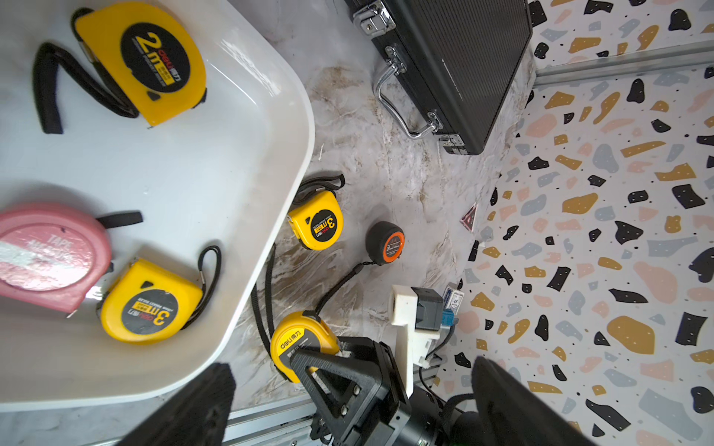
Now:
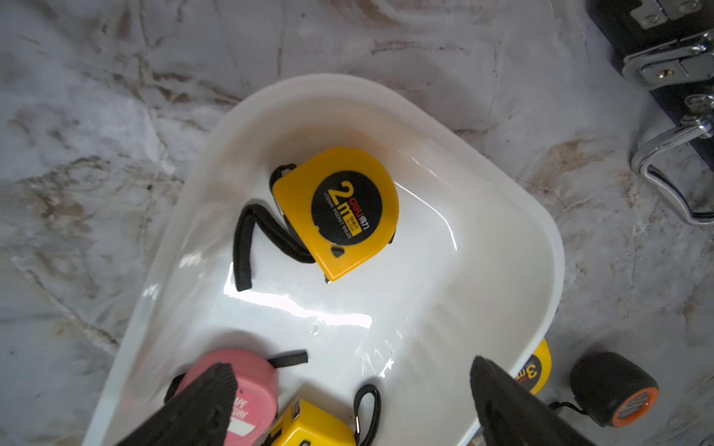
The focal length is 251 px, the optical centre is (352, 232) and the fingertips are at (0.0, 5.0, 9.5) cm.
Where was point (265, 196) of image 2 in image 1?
[65, 38]
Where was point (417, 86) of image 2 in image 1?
out of view
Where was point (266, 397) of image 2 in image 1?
[96, 241]
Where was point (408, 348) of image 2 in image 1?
[241, 211]
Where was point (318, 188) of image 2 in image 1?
[125, 32]
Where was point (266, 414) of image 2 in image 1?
[98, 260]
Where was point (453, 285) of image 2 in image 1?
[267, 157]
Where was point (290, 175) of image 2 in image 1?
[93, 15]
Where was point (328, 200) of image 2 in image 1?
[137, 46]
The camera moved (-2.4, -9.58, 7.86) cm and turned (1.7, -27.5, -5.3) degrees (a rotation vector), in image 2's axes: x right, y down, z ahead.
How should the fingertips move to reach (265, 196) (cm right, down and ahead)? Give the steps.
Same point in image 1: (65, 38)
Lens distortion: small, but non-square pixels can throw off triangulation
Depth by eye: about 14.1 cm
Right of the camera = (x - centre x) * depth / focal length = (265 - 352) * 14.1 / 251 = -4.9 cm
Down from the camera = (y - centre y) * depth / focal length = (196 - 232) * 14.1 / 251 = -2.0 cm
Offset = (right, down, depth) - fingertips = (-4.9, -2.0, 14.1) - (0.0, 5.0, 9.5) = (-4.9, -7.0, 4.6) cm
Between the fingers? no
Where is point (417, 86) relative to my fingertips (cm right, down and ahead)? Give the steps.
Same point in image 1: out of view, so can't triangulate
Depth by eye: about 14.2 cm
Right of the camera: about 3.6 cm
Down from the camera: about -7.8 cm
Offset = (right, down, depth) - fingertips = (3.6, -7.8, 14.2) - (0.0, 5.0, 9.5) = (3.6, -12.8, 4.7) cm
Between the fingers? no
